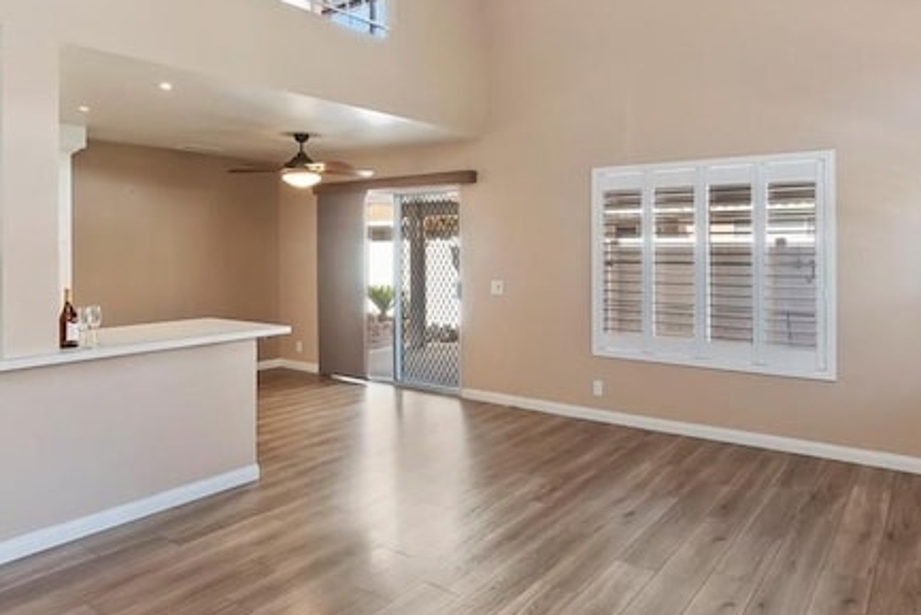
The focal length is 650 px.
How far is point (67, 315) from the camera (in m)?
3.486
